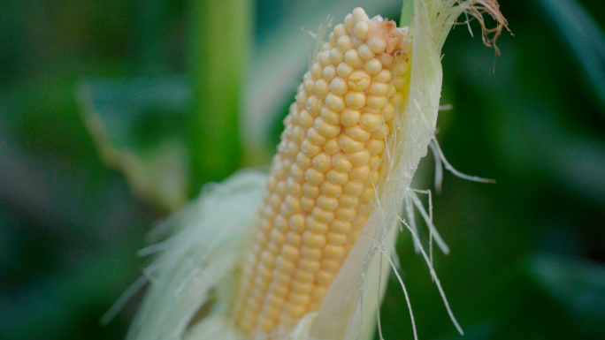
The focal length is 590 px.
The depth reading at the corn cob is 0.245 metres.
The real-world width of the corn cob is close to 0.045 metres.
